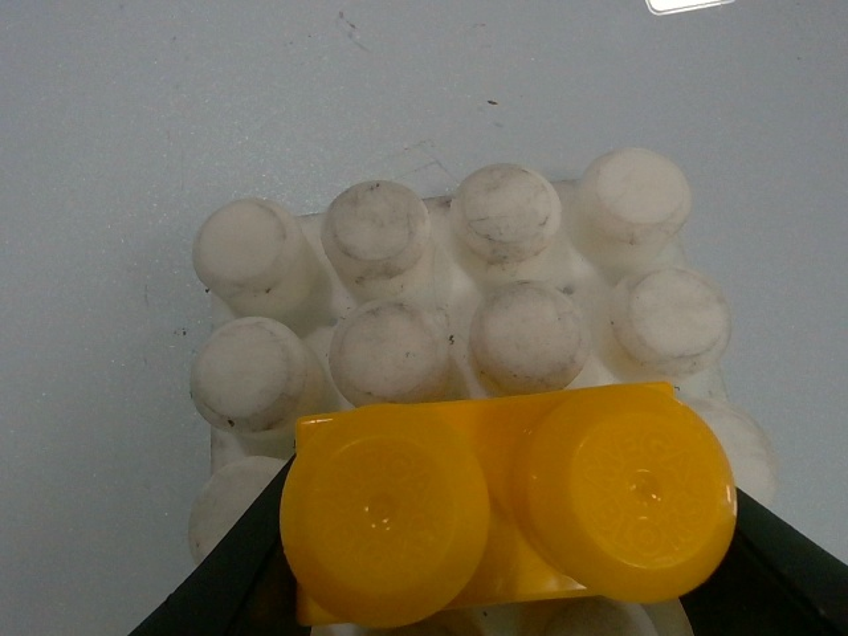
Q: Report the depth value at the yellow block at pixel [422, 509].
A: 0.06 metres.
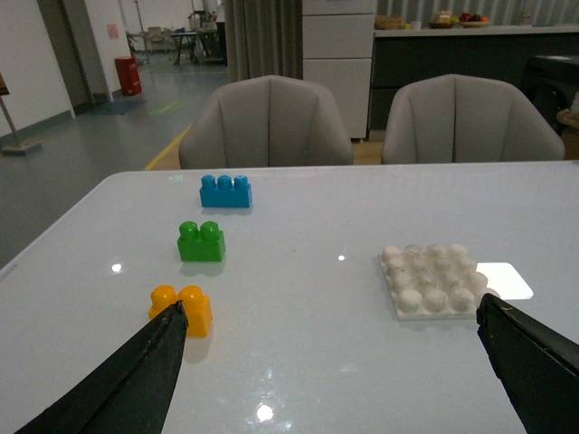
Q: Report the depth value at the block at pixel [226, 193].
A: 0.71 metres.
